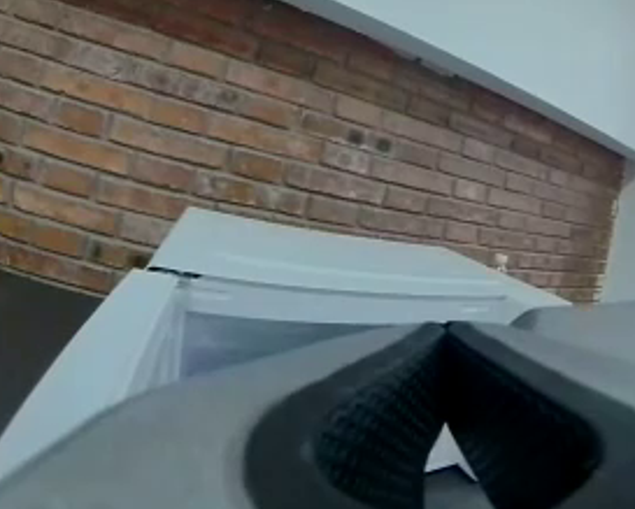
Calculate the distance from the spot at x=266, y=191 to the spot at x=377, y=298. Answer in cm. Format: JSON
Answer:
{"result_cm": 50.5}
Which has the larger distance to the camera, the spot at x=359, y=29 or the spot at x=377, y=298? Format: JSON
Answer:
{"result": "spot at x=359, y=29"}
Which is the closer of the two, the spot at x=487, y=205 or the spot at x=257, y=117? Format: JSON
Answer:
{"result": "spot at x=257, y=117"}
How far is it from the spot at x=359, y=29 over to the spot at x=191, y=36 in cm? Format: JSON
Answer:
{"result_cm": 35.7}
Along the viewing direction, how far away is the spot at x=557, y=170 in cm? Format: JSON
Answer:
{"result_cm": 95.2}
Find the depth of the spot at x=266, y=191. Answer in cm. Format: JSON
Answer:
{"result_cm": 78.4}
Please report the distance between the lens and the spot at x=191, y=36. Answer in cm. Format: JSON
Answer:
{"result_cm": 66.6}
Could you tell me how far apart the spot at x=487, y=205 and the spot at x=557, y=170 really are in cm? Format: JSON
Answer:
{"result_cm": 32.9}
